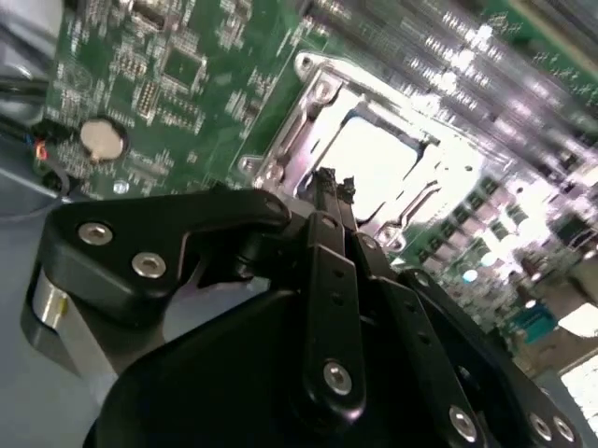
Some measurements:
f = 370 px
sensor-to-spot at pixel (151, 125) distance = 6.9 in
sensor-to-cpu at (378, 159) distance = 6.8 in
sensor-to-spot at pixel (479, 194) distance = 7.5 in
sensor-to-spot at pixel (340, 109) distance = 6.4 in
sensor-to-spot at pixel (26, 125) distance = 7.7 in
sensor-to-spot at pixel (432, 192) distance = 7.3 in
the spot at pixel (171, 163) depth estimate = 7.4 in
